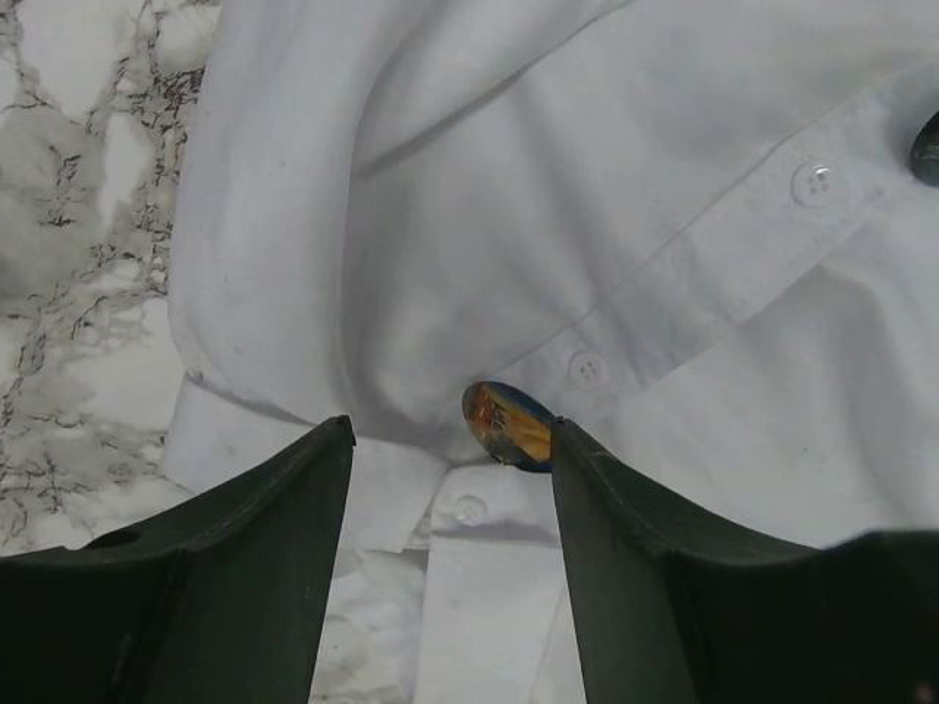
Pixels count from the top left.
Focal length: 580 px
[request] I need to know whether the shirt button at column 589, row 367 is less than 20 mm from the hand's fingertips.
1: No
2: Yes
[reply] 1
